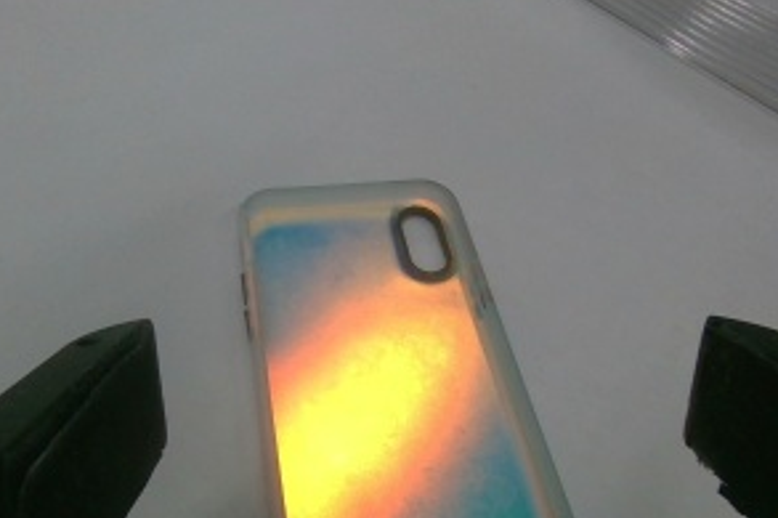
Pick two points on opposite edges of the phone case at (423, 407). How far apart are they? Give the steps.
Real size ≈ 7.8 cm
Endpoints: (261, 426), (527, 395)
Apparent size = √((527 − 261)² + (426 − 395)²) = 268 px
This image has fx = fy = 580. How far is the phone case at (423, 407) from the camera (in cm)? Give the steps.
Depth = focal length × real size ÷ apparent size = 580 × 7.8 ÷ 268 = 16.9 cm
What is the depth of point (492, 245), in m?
0.204
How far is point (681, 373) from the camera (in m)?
0.186
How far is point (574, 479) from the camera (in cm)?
16.0
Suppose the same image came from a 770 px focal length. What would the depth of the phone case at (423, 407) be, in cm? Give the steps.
Depth = focal length × real size ÷ apparent size = 770 × 7.8 ÷ 268 = 22.4 cm
